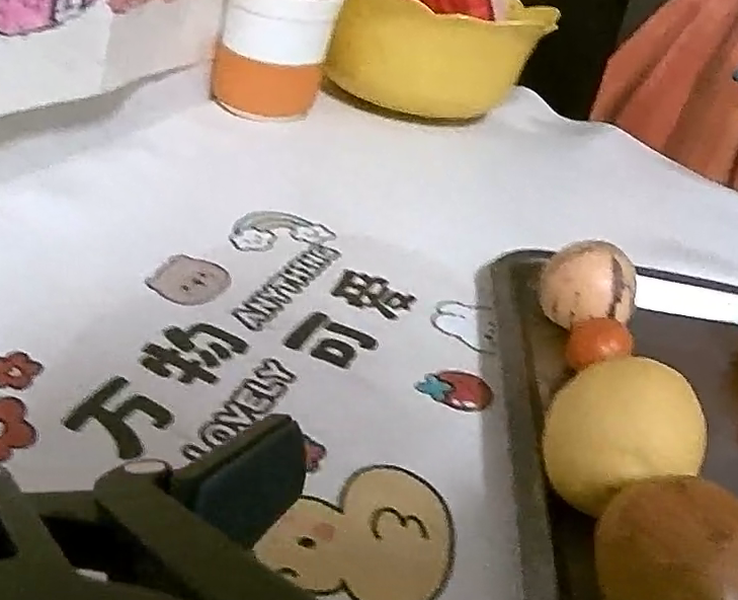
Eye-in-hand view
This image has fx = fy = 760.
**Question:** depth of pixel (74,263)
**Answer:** Approx. 318 millimeters.

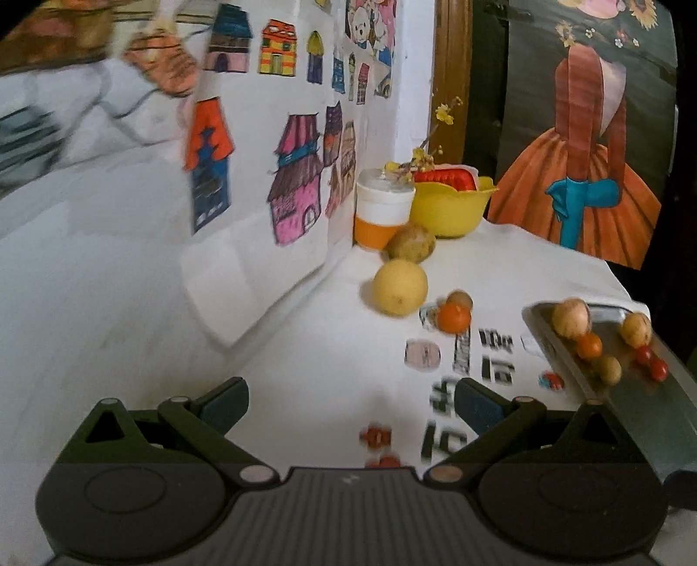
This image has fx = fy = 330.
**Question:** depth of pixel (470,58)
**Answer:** Approx. 483 millimeters.

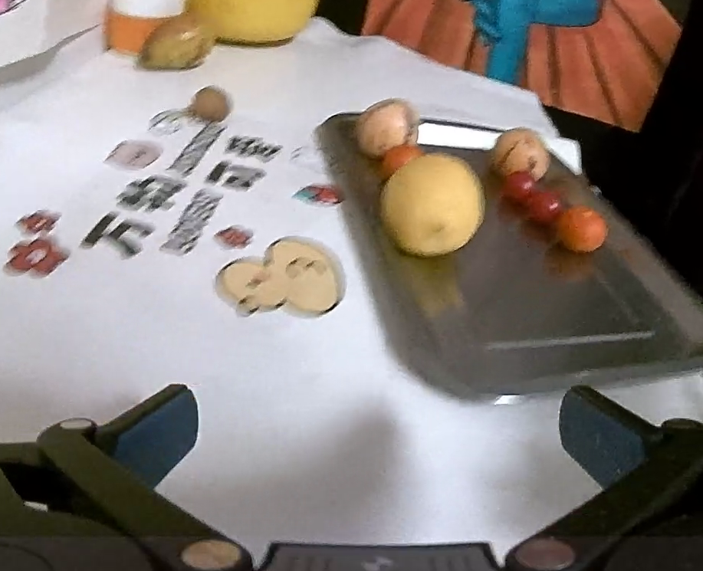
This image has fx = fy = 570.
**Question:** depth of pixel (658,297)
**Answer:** Approx. 327 millimeters.

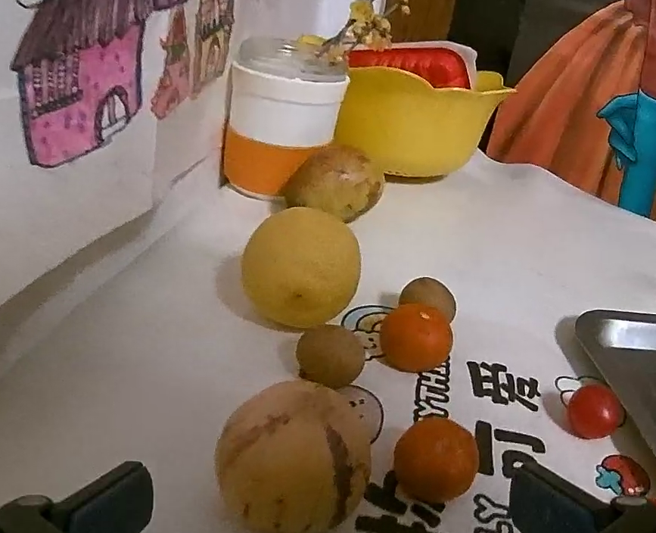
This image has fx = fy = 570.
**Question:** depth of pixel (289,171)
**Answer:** Approx. 389 millimeters.

